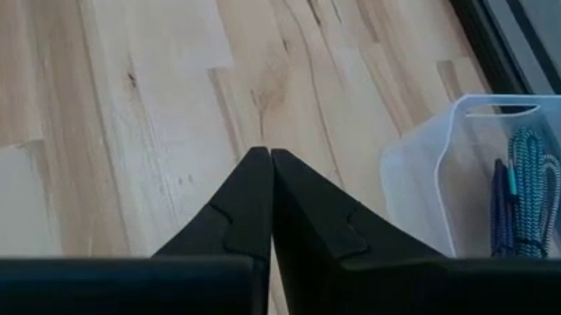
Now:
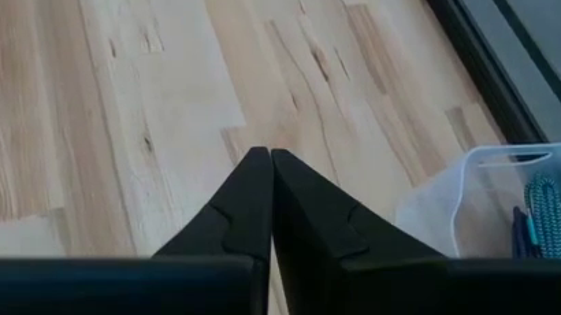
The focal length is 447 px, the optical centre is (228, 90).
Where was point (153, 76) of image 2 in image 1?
[140, 10]
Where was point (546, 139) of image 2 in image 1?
[532, 91]
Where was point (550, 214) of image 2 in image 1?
[532, 165]
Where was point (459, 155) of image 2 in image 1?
[445, 105]
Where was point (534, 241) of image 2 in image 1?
[513, 192]
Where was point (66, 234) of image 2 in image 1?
[45, 167]
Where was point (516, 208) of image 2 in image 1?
[498, 161]
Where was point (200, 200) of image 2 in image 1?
[184, 139]
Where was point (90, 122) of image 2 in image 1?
[72, 55]
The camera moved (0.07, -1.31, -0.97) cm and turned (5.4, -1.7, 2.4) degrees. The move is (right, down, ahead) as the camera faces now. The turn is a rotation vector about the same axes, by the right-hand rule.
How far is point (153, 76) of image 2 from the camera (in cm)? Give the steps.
In image 1: (140, 10)
Lens distortion: small
With the camera's turn undone = (140, 10) rotated by (-5.4, 1.7, -2.4) degrees = (152, 57)
Disparity in y = 57 - 76 = -19 px
Pixels from centre = 57 - 90 = -33 px
Depth = (focal length * move down - pixels from centre * move ahead) / disparity = (447 * (-1.31) - (-33) * (-0.97)) / (-19) = (-585.57 - 32.01) / (-19) = -617.58 / (-19) = 32.5 cm
